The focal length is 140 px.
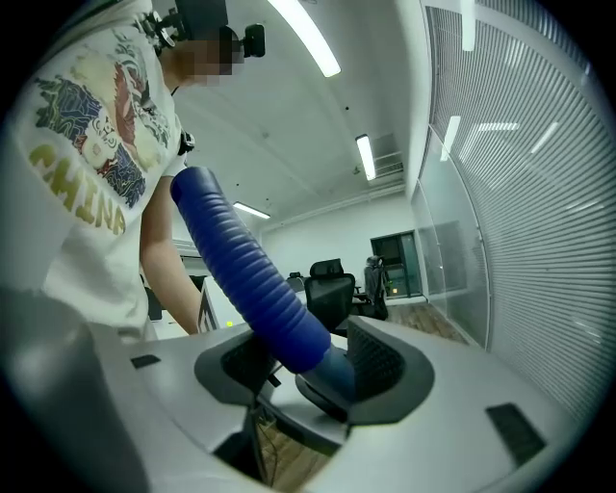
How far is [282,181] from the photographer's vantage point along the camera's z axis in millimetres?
4109

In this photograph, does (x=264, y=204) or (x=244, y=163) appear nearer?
(x=244, y=163)

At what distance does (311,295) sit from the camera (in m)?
1.566

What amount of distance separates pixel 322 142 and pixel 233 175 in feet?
8.231

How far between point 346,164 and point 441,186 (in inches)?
108.18

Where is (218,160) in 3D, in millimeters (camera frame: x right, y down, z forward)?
(-2210, -2052, 2853)

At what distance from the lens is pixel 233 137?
7.848ft

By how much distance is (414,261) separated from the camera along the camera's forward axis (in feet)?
12.759

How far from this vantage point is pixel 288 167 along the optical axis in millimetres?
3573

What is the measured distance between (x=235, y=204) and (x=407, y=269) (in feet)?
17.818

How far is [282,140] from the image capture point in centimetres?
276.5

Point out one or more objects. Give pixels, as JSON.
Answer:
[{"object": "ribbed blue grip", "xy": [245, 278]}]

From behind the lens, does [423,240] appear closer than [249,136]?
No

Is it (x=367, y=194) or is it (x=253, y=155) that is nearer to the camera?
(x=253, y=155)

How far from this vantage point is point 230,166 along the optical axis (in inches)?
123.25

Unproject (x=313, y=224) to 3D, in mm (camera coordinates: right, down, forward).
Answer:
(80, -758, 5213)

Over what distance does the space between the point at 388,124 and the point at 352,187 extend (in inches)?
86.48

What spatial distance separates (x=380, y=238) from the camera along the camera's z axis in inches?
169.01
